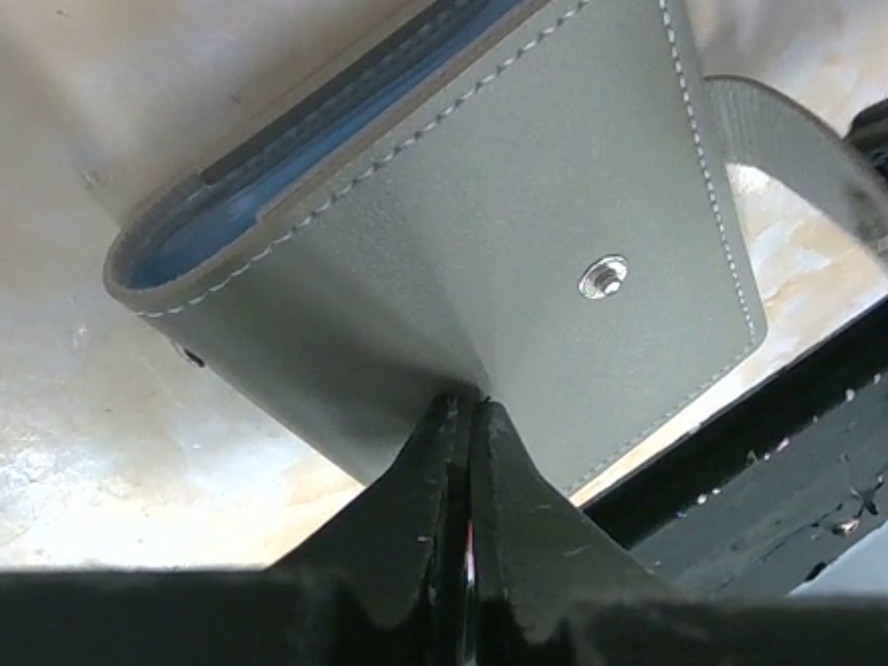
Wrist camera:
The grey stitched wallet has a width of seven centimetres.
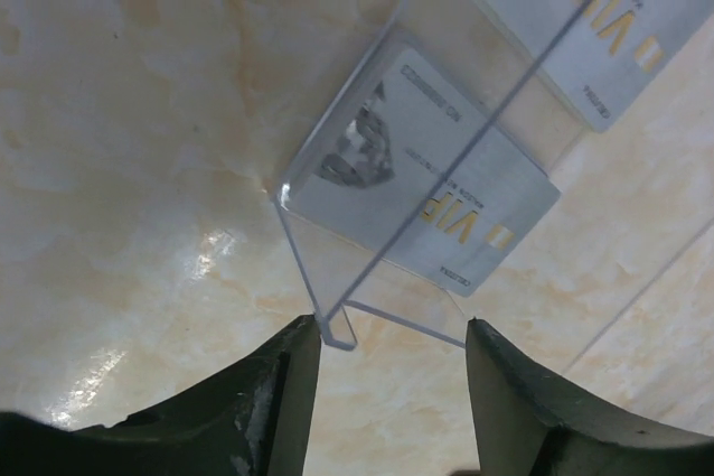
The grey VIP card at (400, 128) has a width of six centimetres.
